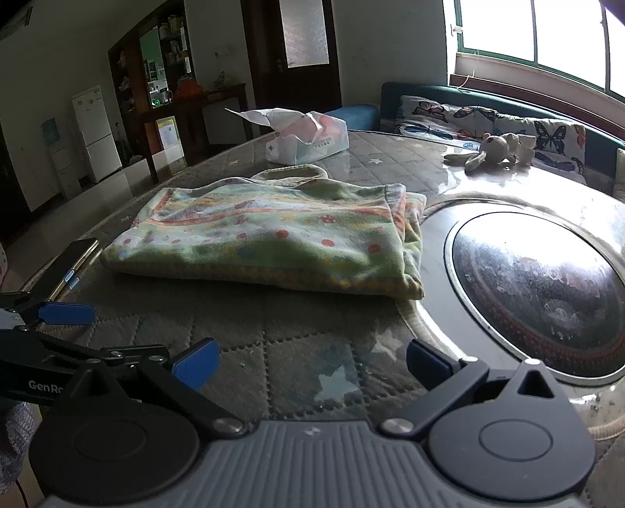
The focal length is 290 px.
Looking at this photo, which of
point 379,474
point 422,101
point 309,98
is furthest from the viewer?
point 309,98

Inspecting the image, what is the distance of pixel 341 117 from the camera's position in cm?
134.9

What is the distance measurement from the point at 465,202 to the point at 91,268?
464 mm

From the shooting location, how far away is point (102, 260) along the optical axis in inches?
9.87

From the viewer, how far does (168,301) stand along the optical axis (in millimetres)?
225

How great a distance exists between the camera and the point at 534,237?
0.793 feet

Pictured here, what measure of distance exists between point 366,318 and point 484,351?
8.5 centimetres

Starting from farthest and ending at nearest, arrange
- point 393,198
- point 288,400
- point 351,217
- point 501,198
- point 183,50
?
point 183,50
point 501,198
point 393,198
point 351,217
point 288,400

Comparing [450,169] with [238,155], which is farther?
[238,155]

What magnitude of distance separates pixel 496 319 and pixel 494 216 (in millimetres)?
158

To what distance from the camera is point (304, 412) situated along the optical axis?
0.14 meters

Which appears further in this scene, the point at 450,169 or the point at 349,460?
the point at 450,169

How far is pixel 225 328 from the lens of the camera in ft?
0.65

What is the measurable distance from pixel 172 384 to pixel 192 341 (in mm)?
129

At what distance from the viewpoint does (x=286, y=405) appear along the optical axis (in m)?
0.15

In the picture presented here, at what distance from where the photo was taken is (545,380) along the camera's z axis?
0.204ft

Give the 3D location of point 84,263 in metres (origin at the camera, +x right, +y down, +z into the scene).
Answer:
(-0.301, -0.009, 0.296)

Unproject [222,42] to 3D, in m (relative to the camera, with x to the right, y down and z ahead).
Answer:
(-0.841, -2.124, 1.990)

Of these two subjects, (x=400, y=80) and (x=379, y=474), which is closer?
(x=379, y=474)

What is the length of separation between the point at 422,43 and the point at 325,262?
6.363 ft

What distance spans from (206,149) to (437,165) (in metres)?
3.12

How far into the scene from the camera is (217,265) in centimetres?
21.9

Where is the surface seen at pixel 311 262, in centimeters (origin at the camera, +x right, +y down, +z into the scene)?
(0.0, -0.6, 20.6)
